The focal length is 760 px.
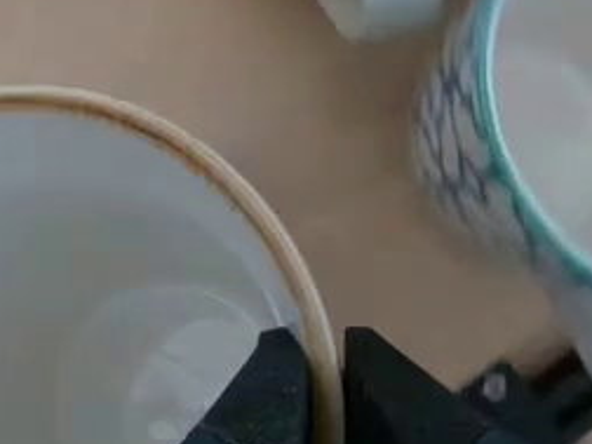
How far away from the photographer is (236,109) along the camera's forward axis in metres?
0.235

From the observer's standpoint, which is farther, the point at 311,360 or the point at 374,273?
the point at 374,273

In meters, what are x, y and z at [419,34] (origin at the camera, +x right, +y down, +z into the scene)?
(0.038, -0.058, 0.240)

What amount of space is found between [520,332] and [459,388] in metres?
0.026

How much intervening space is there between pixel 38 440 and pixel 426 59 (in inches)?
6.31

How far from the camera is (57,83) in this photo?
23.2cm

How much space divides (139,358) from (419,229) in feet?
0.371

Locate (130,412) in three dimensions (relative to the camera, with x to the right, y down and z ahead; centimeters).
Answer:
(-3.4, 3.8, 15.1)

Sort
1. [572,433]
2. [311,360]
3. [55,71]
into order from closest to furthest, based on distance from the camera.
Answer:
[311,360]
[55,71]
[572,433]

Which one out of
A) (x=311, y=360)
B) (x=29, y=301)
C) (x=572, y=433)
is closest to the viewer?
(x=311, y=360)

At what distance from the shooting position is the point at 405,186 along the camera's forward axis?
238mm

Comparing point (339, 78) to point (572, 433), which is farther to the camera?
point (572, 433)

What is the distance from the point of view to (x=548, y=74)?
0.796 ft

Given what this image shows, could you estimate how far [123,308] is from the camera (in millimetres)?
150

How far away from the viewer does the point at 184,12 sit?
0.235 meters

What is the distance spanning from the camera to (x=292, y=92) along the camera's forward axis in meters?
0.237

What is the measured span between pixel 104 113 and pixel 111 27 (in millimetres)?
139

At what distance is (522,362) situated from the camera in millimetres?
250

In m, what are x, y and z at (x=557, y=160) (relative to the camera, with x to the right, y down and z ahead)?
(0.081, -0.019, 0.241)

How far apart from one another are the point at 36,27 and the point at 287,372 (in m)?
0.181

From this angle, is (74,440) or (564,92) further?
(564,92)

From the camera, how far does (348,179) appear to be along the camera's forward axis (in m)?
0.237

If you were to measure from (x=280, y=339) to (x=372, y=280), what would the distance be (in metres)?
0.136
